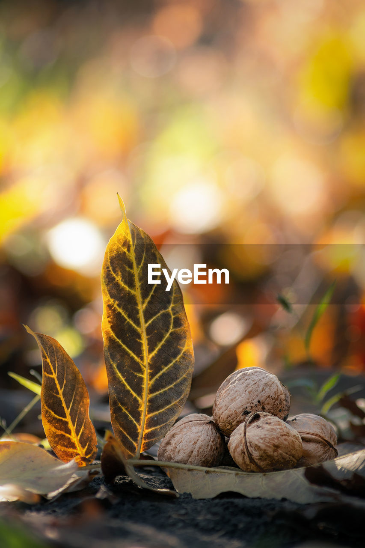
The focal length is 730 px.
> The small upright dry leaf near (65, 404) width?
0.9 in
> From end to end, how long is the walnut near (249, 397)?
1.5 in
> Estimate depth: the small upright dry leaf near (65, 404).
14.2 in
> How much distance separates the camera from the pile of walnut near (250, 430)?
13.9 in
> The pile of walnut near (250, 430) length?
3.3 in
